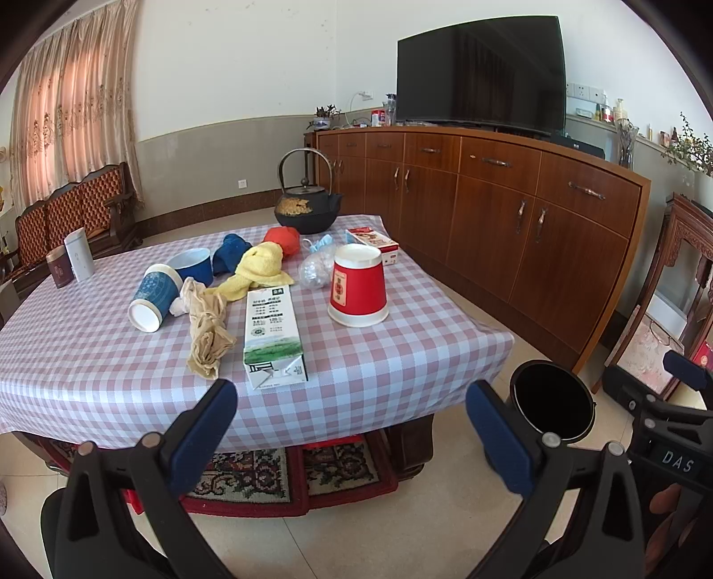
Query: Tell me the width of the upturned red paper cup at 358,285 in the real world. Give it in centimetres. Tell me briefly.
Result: Just about 6.2 cm.
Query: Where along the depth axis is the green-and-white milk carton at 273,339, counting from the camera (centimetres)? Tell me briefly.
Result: It's about 24.2 cm away.
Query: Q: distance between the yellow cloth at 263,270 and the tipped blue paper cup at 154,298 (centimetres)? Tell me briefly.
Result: Estimated: 16.4 cm.
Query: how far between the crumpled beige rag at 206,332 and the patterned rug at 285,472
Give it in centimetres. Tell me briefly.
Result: That's roughly 37.8 cm.
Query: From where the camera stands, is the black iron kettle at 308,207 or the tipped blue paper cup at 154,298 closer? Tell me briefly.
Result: The tipped blue paper cup is closer to the camera.
